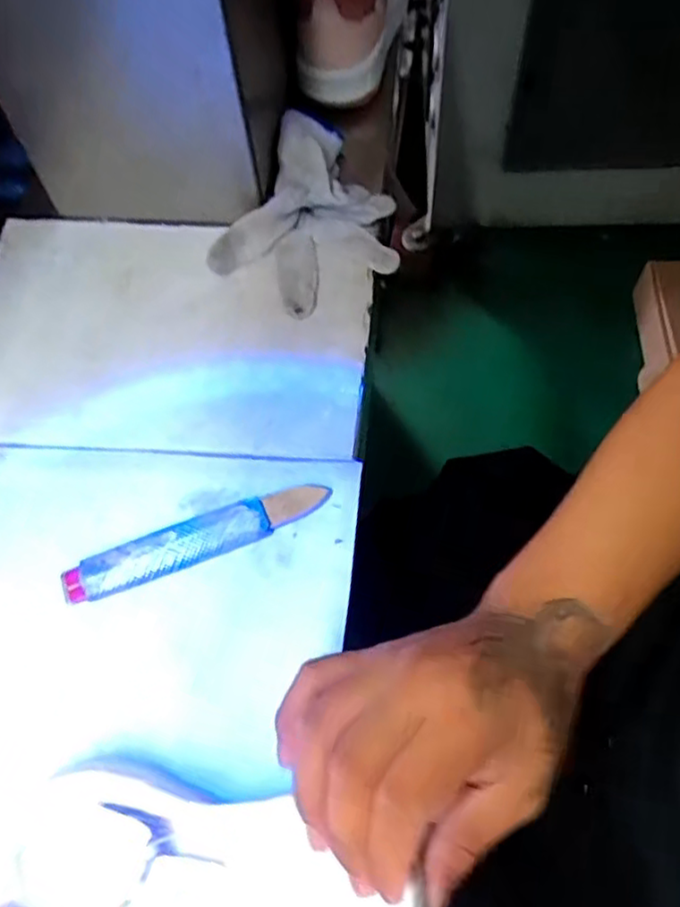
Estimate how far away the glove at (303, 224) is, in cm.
52.0
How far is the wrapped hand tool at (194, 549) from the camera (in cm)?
42.1
